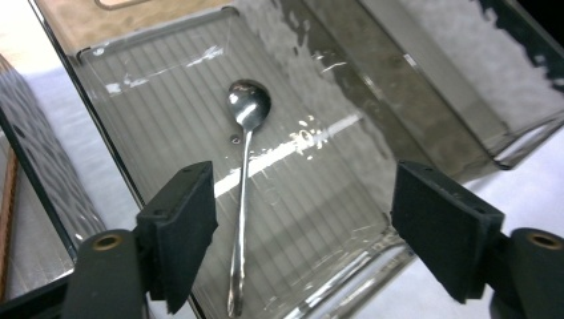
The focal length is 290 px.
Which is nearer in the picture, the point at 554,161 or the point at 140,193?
the point at 140,193

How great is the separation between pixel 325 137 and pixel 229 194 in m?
0.10

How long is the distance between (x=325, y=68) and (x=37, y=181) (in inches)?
7.25

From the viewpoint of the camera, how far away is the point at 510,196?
0.904 ft

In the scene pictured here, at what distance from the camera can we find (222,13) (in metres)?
0.28

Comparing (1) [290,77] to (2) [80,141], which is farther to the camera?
(1) [290,77]

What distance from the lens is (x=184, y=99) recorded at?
0.782 feet

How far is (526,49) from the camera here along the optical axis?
10.40 inches

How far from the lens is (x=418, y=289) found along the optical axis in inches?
8.76

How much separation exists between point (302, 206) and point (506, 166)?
13.9 cm

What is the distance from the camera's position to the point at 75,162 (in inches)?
7.92

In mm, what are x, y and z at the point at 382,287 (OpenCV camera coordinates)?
(77, 98, 217)

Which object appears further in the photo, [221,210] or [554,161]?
[554,161]

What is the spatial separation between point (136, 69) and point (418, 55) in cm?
28.9

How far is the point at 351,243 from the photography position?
22.4cm

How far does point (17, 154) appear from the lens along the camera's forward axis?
0.13 m

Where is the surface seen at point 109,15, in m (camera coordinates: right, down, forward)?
(-0.134, -0.113, 0.224)

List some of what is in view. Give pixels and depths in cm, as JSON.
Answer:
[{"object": "spoon", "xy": [244, 178], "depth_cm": 22.1}]
